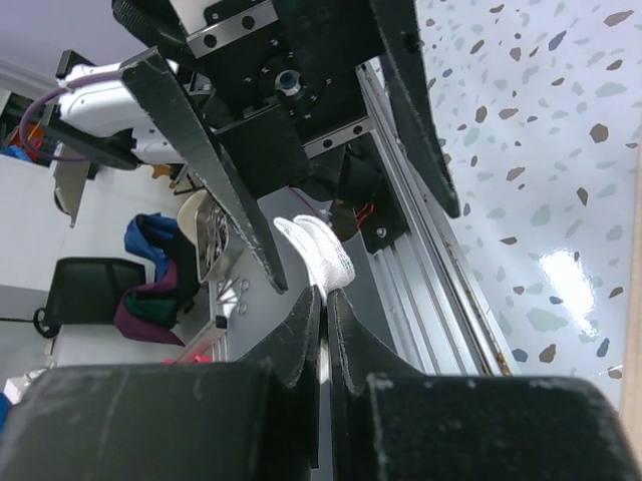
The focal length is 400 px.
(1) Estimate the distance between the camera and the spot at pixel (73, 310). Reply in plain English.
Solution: It's roughly 216.8 cm from the lens.
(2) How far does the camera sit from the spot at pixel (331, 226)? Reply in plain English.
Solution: Around 62.7 cm.
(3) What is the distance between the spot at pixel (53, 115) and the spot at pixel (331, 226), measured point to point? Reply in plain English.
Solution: Close to 38.0 cm.
